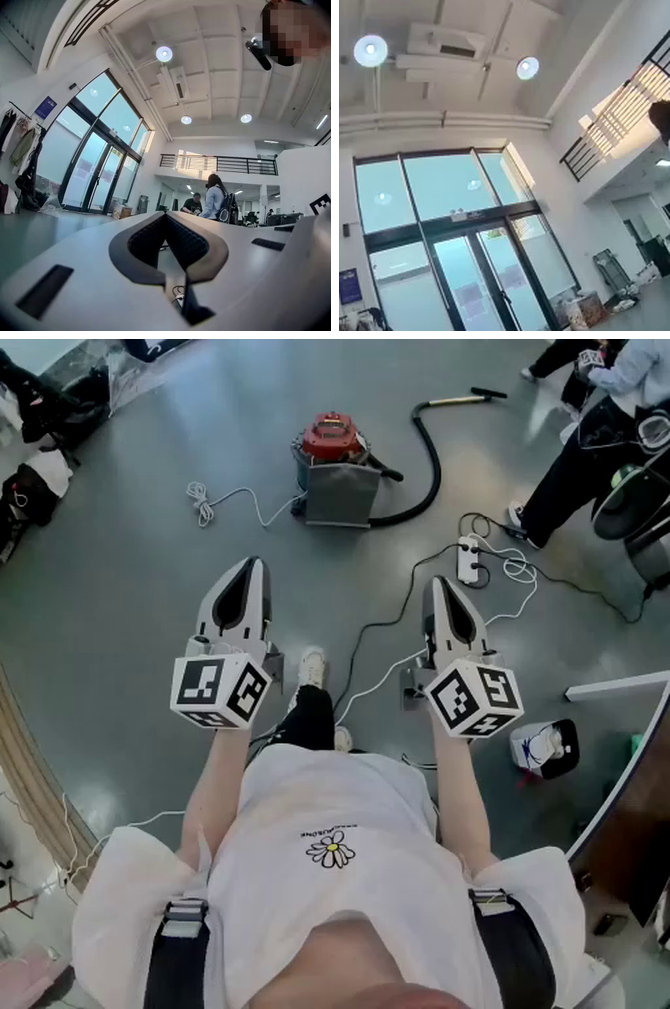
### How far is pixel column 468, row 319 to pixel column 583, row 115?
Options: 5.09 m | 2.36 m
5.09 m

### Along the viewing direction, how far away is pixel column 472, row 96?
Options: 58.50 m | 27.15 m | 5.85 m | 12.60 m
5.85 m

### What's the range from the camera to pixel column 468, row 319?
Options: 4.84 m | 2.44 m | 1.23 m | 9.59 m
2.44 m

